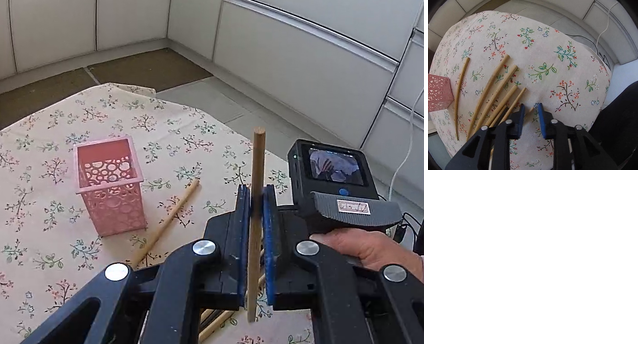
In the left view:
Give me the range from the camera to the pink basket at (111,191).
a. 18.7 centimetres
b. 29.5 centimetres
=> b.
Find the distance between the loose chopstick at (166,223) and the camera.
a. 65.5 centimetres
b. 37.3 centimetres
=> b.
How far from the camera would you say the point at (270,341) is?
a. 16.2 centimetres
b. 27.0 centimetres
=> b.
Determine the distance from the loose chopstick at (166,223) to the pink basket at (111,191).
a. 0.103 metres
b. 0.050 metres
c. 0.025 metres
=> a.
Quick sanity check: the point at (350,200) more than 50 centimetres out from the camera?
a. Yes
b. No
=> b.
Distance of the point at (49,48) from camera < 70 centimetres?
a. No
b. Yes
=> a.
